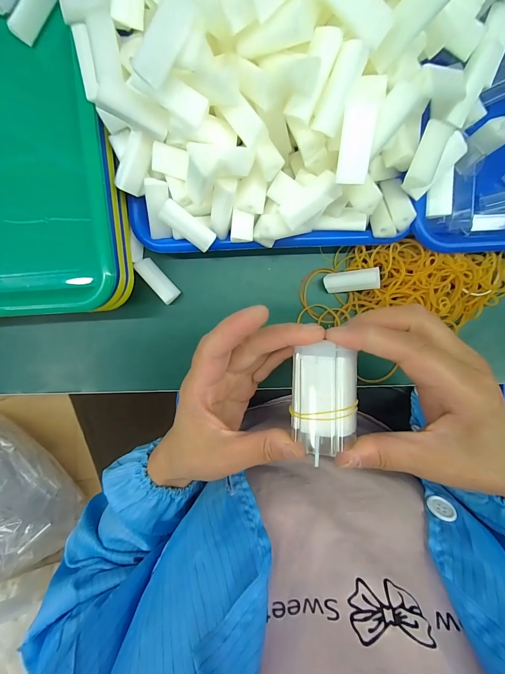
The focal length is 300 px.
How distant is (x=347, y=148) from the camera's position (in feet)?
0.640

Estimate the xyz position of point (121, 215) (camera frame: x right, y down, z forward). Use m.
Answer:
(-0.111, -0.102, 0.255)

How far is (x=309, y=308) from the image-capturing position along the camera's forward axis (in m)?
0.289

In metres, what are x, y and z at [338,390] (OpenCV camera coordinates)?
(0.049, 0.030, 0.171)

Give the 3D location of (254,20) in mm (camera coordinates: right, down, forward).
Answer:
(1, -177, 170)

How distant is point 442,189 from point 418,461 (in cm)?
20.7

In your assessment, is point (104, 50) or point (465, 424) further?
point (104, 50)

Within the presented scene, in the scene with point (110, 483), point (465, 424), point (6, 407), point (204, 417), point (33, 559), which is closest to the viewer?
point (465, 424)

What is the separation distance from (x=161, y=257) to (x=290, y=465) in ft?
0.774

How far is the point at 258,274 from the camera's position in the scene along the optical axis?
0.291m

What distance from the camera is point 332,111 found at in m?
0.189

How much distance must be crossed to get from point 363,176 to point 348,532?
0.246 meters

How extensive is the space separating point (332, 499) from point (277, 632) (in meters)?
0.090

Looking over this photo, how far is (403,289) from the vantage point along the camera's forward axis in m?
0.259

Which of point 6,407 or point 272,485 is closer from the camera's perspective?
point 272,485

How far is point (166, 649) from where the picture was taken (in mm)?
165

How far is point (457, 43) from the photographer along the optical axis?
0.666ft

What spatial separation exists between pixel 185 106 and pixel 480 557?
346 millimetres

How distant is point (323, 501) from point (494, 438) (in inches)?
5.03

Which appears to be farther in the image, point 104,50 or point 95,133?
point 95,133

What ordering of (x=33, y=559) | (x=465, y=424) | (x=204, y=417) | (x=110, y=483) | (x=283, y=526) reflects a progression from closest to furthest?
(x=465, y=424)
(x=204, y=417)
(x=283, y=526)
(x=110, y=483)
(x=33, y=559)

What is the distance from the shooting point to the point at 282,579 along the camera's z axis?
0.199 meters

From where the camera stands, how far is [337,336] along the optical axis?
0.555 feet
